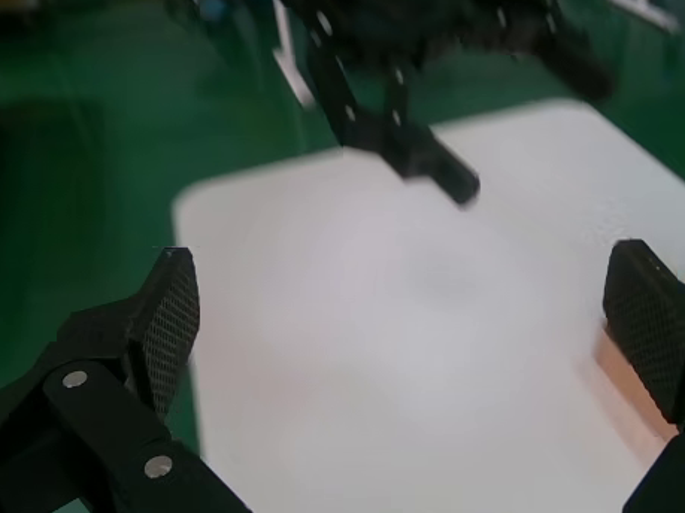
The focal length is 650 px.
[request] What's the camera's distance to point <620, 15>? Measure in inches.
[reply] 107.0 in.
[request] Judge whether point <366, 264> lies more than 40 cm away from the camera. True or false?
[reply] True.
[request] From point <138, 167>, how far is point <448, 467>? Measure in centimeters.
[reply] 188.0 cm.
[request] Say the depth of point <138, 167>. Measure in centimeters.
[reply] 218.8 cm.
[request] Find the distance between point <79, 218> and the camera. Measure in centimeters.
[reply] 199.8 cm.
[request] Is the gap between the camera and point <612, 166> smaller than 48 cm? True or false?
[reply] False.
